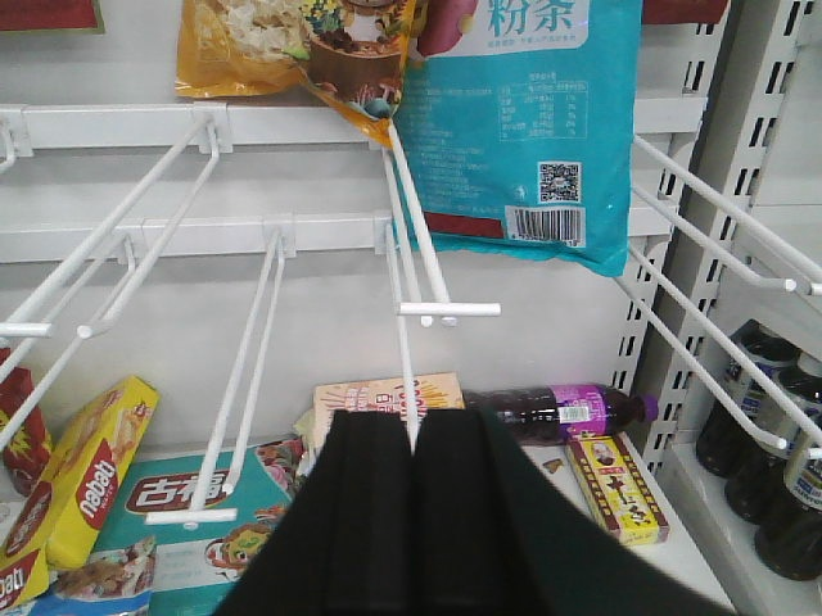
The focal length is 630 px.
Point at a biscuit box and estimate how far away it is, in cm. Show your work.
Pixel: (623, 506)
Endpoints: (589, 437), (642, 543)
Size in pixels = √((642 − 589)² + (543 − 437)²) = 119 px
Physical size ≈ 11.9 cm
Depth = focal length × physical size ÷ size in pixels = 630 × 11.9 ÷ 119 = 63.0 cm
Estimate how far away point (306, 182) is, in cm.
54.7
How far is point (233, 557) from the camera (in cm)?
50.9
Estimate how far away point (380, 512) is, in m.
0.087
